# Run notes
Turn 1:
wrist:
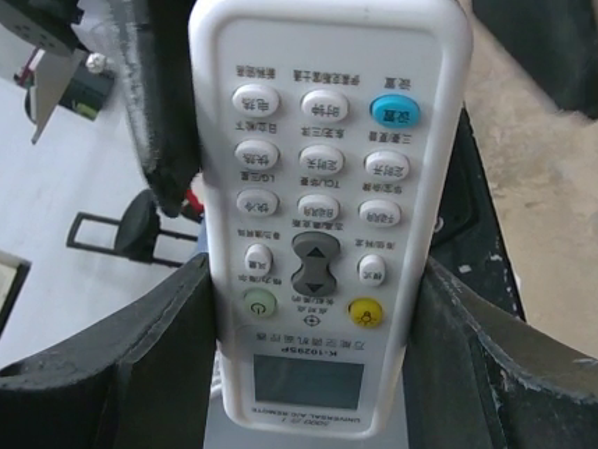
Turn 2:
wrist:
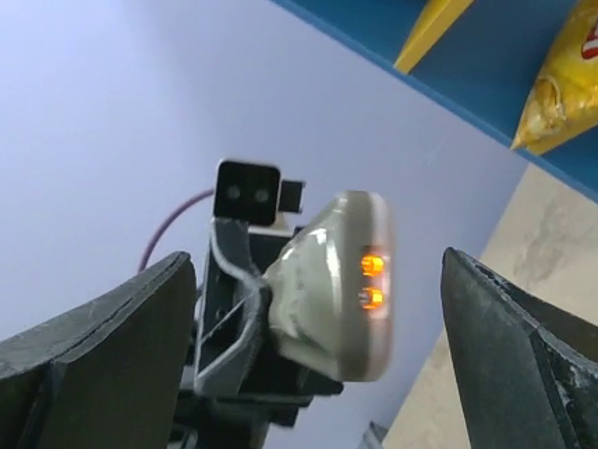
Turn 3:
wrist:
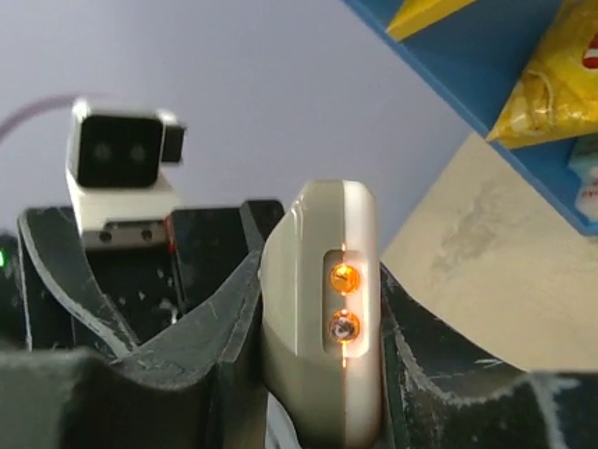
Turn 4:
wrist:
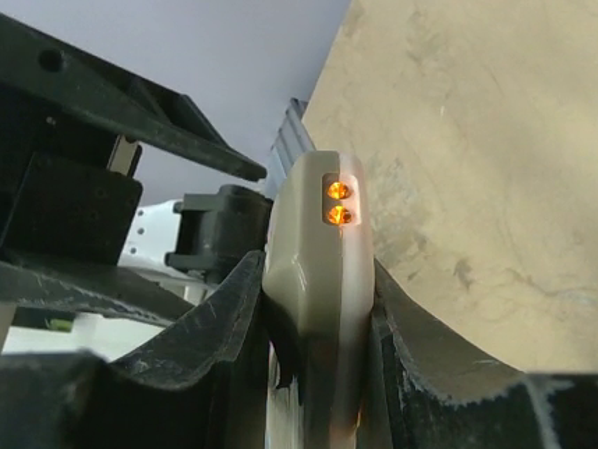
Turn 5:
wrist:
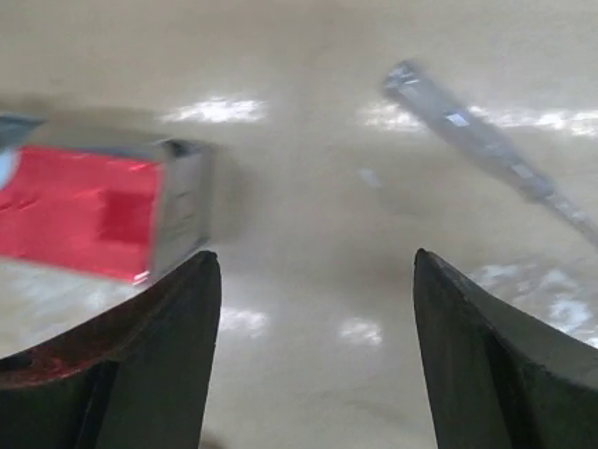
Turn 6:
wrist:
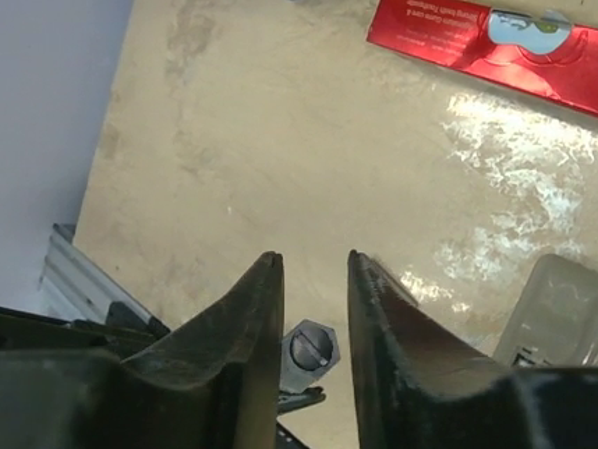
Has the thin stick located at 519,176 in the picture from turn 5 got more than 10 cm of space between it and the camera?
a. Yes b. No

a

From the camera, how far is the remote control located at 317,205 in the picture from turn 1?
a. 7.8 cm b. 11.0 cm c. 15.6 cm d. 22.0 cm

b

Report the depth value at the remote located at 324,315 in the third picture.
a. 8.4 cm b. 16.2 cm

a

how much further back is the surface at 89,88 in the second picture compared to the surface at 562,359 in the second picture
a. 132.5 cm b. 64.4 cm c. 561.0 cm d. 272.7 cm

b

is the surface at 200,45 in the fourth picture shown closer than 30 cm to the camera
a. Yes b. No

b

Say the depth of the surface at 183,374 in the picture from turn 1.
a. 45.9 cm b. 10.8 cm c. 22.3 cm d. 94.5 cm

b

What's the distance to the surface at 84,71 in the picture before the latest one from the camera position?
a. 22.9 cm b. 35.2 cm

a

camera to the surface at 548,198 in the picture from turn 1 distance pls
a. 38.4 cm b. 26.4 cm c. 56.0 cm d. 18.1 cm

a

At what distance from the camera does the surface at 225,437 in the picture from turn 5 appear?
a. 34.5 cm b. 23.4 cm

b

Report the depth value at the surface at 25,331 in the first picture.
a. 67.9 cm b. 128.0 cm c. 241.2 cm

c

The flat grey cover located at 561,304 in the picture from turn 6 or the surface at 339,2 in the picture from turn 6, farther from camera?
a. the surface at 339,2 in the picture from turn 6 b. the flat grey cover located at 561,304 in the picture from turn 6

a

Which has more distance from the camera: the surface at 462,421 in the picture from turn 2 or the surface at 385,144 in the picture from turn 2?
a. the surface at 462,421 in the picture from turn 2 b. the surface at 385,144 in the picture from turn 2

b

